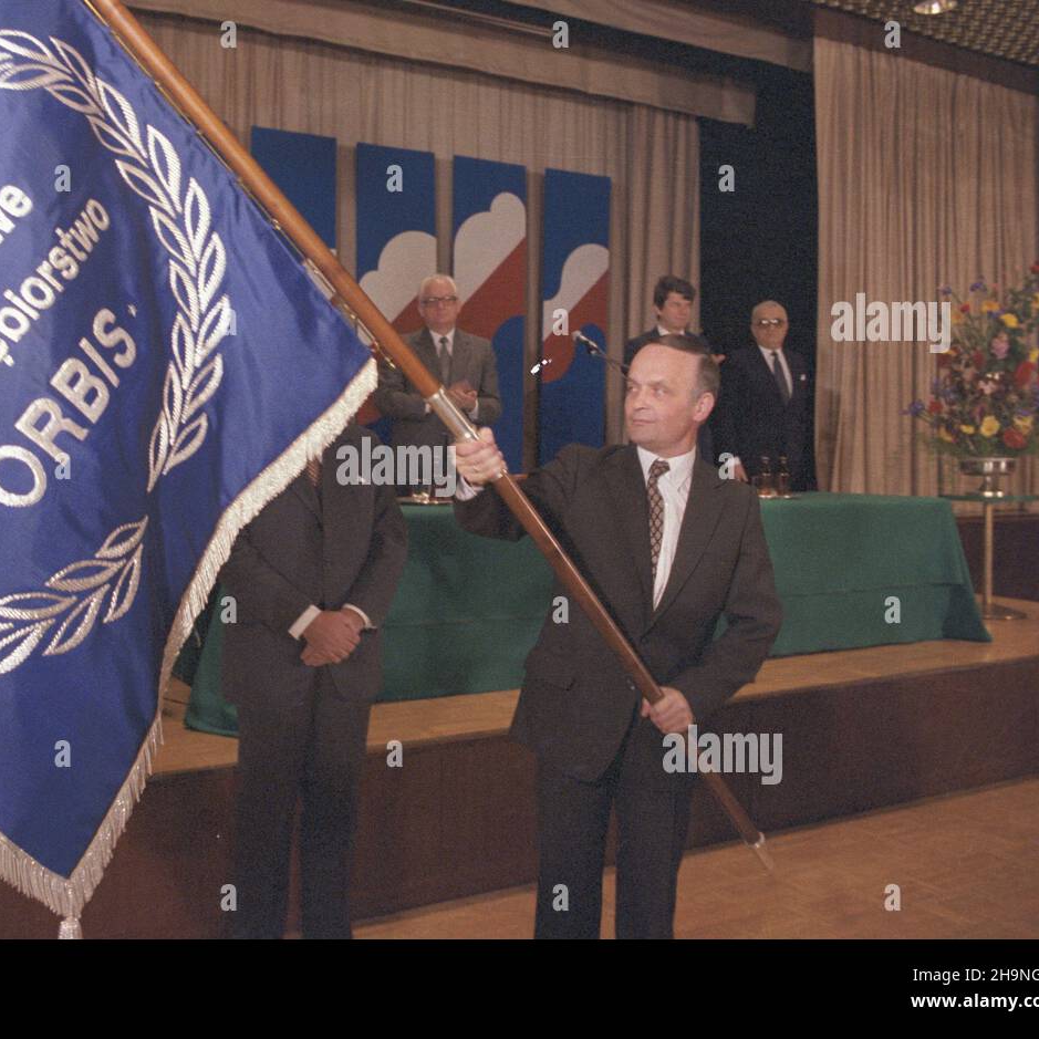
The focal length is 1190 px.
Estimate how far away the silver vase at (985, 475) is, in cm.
544.1
